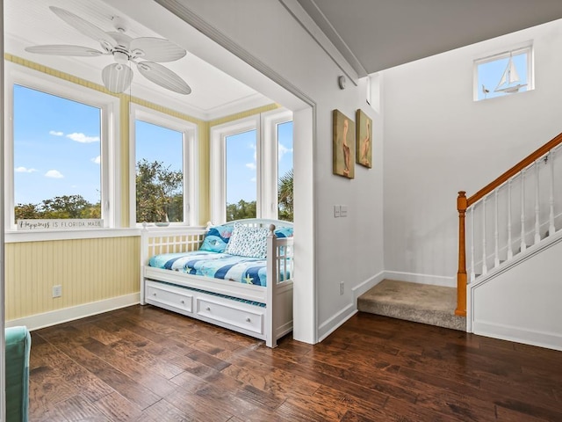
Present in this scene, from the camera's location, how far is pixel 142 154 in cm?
376

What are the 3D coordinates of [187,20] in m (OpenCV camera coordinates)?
(-0.44, -0.89, 1.34)

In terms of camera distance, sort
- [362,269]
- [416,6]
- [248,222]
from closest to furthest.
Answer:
1. [416,6]
2. [362,269]
3. [248,222]

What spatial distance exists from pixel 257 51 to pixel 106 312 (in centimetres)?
308

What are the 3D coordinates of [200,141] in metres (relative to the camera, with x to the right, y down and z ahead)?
(-1.24, -1.08, 4.41)

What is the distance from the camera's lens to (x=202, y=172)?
4445 mm

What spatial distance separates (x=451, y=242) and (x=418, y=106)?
180 cm

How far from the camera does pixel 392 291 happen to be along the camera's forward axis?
338 cm

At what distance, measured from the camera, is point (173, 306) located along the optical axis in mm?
3107

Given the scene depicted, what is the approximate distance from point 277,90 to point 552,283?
261cm

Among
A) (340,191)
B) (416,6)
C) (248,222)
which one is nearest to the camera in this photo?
(416,6)

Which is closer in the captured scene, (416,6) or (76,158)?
(416,6)

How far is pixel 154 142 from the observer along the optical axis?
394 centimetres

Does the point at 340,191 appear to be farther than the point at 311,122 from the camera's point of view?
Yes

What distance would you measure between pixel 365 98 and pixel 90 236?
11.5 feet

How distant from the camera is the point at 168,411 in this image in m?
1.54

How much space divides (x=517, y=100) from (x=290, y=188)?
274cm

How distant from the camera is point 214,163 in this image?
448cm

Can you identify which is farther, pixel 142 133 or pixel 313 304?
pixel 142 133

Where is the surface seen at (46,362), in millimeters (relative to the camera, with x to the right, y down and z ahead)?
(-1678, 1086, 2055)

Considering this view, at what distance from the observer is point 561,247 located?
7.36ft

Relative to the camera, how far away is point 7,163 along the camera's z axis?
262cm

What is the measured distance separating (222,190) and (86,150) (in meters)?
1.83
